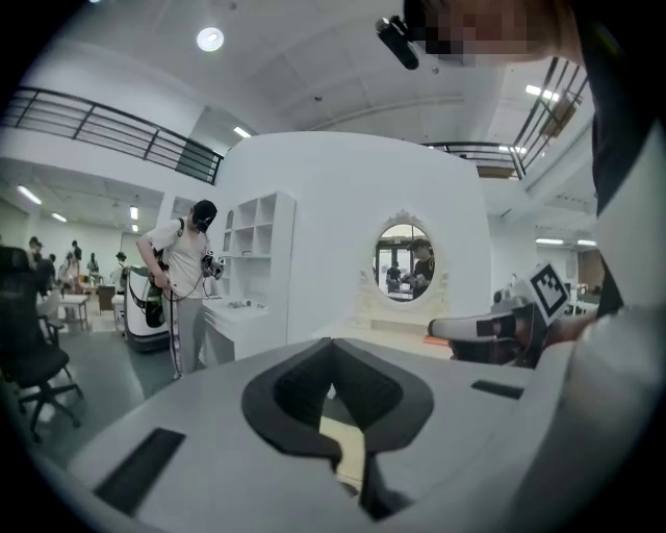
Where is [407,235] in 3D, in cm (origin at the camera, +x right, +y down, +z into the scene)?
(56.8, -21.0, 110.2)

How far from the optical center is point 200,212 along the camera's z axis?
91.0cm

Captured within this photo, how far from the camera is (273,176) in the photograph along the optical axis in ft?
5.955

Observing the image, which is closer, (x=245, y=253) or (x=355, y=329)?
(x=355, y=329)

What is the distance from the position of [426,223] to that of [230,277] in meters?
1.989

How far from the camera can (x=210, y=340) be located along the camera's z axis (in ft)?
4.001

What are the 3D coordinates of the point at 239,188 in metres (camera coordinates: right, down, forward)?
(-1.461, -1.193, 2.155)

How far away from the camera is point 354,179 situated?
1312 millimetres

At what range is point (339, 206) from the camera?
4.436ft

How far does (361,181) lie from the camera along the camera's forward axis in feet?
4.195

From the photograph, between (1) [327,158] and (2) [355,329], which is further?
(1) [327,158]

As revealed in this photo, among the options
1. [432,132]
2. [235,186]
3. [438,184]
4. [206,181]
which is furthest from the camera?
[432,132]

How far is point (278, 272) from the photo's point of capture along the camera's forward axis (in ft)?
4.629

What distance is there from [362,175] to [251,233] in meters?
1.284

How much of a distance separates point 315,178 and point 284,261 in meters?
0.915

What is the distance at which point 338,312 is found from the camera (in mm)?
1267

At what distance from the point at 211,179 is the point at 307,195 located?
282.1 cm

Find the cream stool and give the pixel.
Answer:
(349, 458)

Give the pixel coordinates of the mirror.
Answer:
(404, 255)
